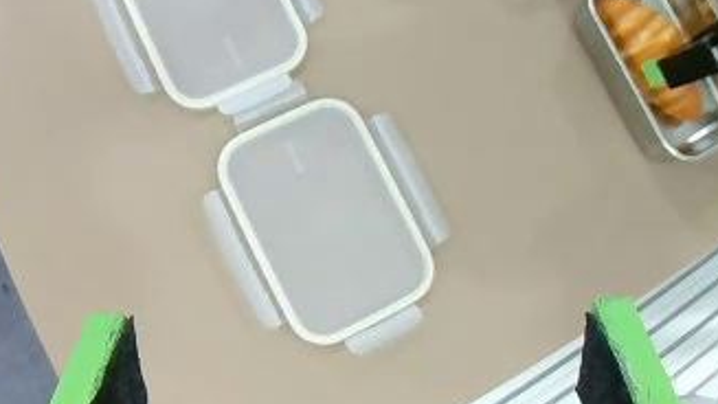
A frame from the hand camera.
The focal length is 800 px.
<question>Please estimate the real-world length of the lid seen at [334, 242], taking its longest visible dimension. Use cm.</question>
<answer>18.8 centimetres</answer>
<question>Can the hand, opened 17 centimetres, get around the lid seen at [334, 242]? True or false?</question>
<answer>true</answer>
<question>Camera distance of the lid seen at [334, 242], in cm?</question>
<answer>64.8 centimetres</answer>
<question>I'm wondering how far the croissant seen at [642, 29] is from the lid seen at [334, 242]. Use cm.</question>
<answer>33.8 centimetres</answer>
